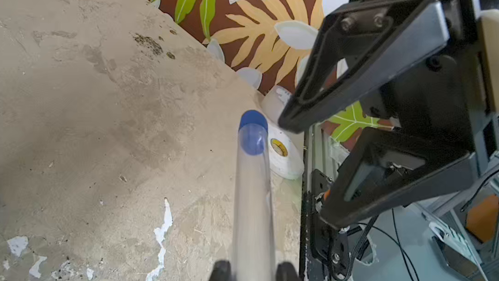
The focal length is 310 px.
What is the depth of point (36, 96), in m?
0.35
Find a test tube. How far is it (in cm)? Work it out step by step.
Position in the image: (252, 259)
Opposite edges: (232, 249), (274, 247)
Apparent size = √((274 - 232)² + (249 - 247)²) = 42 px
Physical size ≈ 1.3 cm
Depth = focal length × physical size / apparent size = 310 × 1.3 / 42 = 9.6 cm
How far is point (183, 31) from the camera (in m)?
0.71
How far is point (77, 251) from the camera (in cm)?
26.8
